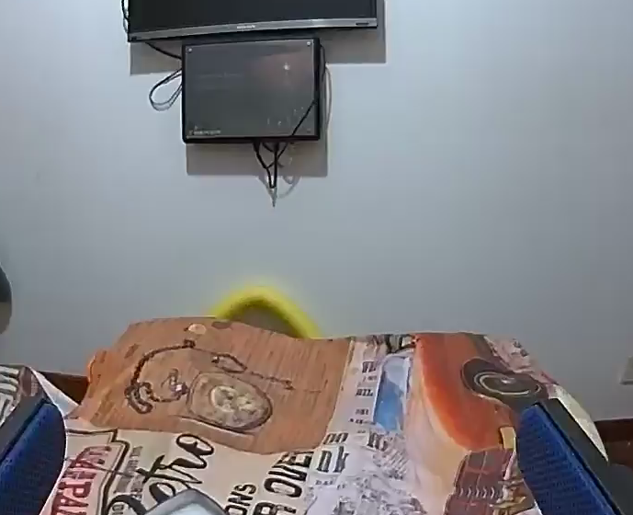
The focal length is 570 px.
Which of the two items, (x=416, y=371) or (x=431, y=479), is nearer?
(x=431, y=479)

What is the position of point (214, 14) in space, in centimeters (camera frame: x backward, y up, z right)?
(-148.8, 68.8, -28.3)

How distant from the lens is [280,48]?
4.887 ft

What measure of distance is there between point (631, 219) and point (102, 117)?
5.482 ft

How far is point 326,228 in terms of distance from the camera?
1652mm

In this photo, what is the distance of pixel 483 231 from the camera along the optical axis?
5.280 ft

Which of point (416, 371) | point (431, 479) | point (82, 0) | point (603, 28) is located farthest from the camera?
point (82, 0)

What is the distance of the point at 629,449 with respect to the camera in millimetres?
1641

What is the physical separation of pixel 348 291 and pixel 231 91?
0.668m

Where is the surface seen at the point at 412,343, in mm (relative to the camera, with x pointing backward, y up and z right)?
(-1002, -153, 173)

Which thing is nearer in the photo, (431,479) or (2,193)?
(431,479)

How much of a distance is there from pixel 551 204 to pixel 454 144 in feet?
1.126

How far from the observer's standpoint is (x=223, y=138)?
1.554 metres

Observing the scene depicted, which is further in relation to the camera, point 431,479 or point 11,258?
point 11,258

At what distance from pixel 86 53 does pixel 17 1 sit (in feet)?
1.199

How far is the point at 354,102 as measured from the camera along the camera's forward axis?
5.166ft

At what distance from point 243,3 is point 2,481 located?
159.0 centimetres

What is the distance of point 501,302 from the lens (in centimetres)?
164.5

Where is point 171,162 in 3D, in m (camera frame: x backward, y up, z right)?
(-1.656, 0.286, -0.435)

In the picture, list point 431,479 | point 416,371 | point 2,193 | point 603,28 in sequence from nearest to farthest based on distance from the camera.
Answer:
point 431,479 < point 416,371 < point 603,28 < point 2,193

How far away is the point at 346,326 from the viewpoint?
1.705 metres

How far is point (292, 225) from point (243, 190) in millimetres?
179

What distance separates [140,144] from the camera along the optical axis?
1654 millimetres
